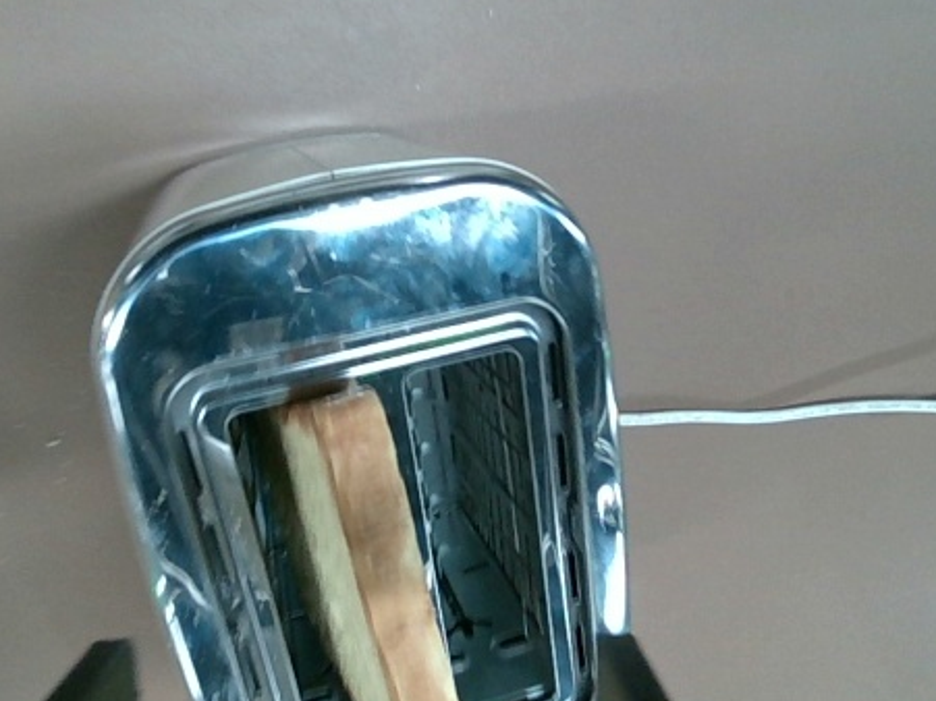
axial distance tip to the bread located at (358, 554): 43 millimetres
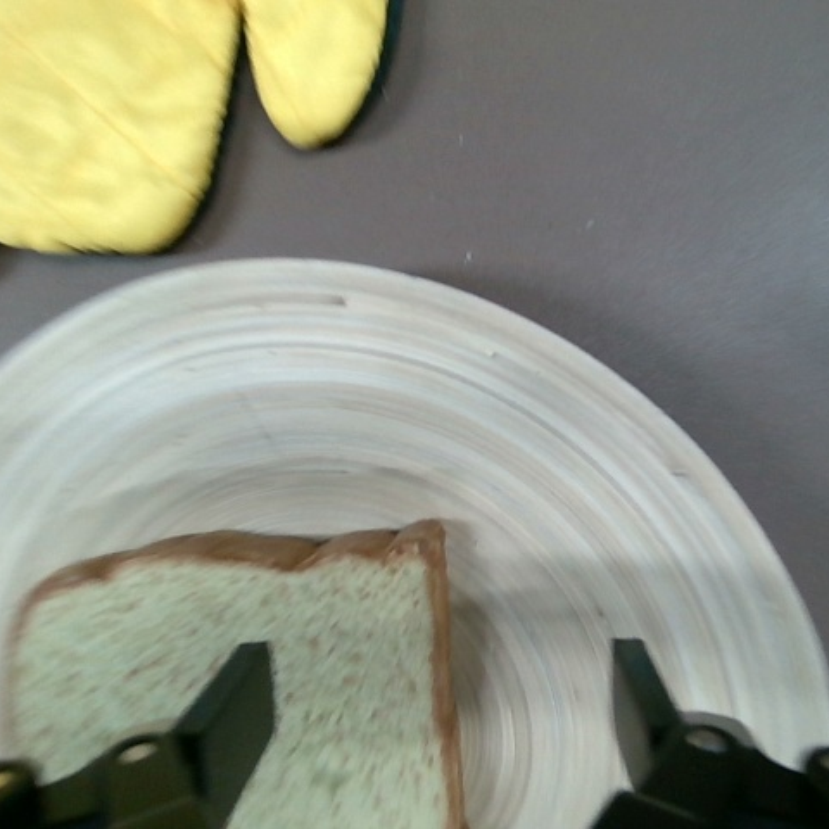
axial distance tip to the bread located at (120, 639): 36 millimetres
